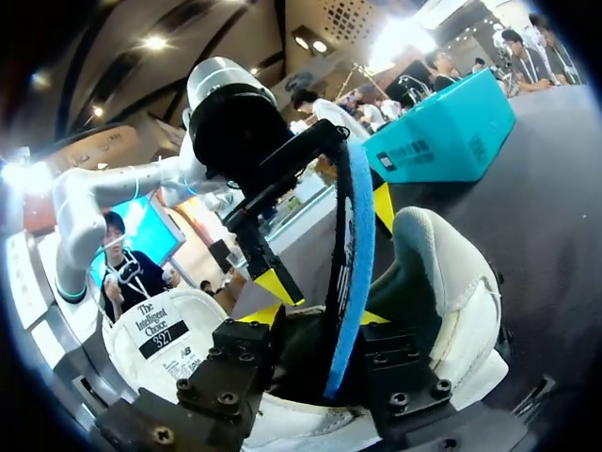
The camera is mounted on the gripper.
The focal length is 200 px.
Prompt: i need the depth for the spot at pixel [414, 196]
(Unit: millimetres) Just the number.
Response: 366

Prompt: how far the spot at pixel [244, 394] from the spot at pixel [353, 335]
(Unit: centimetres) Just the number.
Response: 4.3

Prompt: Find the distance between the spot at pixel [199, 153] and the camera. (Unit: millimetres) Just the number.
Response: 114

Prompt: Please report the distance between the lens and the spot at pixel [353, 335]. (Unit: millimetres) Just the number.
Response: 60

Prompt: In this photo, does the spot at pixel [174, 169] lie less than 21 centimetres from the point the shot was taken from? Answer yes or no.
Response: no

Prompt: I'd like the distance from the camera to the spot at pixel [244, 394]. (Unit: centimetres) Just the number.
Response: 4.6

